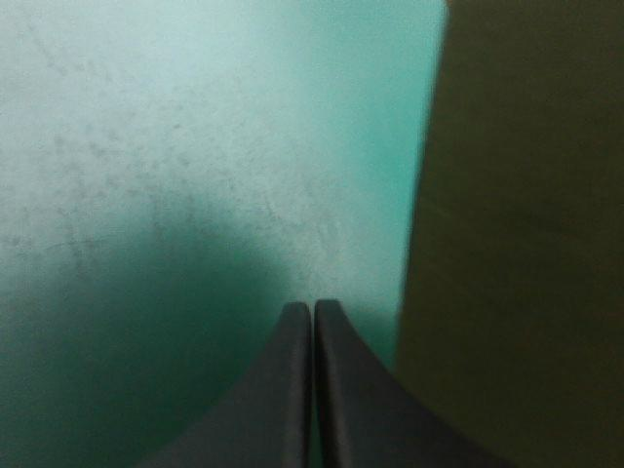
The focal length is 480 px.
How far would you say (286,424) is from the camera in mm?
68

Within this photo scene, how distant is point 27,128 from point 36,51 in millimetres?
50

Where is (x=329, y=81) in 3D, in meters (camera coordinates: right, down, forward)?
(0.020, -0.123, 0.462)

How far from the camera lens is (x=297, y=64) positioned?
1.464 ft

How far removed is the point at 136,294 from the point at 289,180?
0.16 m

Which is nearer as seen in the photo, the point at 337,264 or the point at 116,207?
the point at 116,207

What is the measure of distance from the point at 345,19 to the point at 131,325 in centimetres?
38.3

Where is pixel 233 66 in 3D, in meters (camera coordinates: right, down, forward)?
(-0.060, -0.115, 0.389)

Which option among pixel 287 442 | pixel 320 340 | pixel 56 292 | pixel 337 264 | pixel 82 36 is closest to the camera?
pixel 287 442

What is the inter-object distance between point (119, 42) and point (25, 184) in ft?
0.39

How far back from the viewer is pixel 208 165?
342 millimetres

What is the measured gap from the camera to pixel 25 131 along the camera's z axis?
26.2cm

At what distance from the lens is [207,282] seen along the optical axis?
1.026 feet

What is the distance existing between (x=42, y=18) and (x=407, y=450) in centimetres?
31.7

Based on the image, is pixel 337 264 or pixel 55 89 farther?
pixel 337 264

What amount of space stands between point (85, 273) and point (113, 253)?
0.063 feet

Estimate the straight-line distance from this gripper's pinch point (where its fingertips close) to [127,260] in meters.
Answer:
0.19

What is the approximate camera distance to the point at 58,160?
270 millimetres

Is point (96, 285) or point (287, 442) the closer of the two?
point (287, 442)

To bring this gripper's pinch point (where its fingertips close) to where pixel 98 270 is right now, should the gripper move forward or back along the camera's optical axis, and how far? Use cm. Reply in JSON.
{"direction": "forward", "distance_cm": 14.7}

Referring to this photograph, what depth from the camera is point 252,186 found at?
0.36 metres

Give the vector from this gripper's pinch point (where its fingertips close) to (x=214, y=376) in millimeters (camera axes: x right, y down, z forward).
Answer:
(-59, 70, 174)

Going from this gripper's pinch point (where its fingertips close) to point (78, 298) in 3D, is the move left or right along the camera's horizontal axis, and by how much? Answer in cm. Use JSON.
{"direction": "left", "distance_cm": 12.2}

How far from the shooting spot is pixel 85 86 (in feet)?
0.96

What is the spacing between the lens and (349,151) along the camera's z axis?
0.44m

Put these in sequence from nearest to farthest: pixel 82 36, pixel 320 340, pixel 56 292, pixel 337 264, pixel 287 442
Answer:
1. pixel 287 442
2. pixel 320 340
3. pixel 56 292
4. pixel 82 36
5. pixel 337 264

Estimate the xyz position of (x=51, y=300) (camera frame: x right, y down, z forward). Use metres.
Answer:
(-0.130, 0.046, 0.246)
